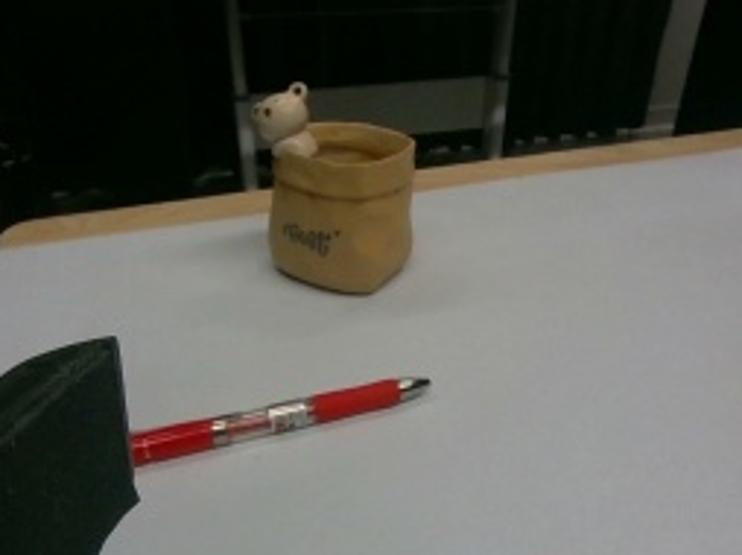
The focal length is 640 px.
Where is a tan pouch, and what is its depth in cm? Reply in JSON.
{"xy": [340, 208], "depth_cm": 33.4}
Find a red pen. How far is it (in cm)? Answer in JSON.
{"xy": [276, 419], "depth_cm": 26.6}
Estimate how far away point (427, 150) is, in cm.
216.0
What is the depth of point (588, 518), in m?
0.234
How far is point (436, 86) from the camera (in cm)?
187.1
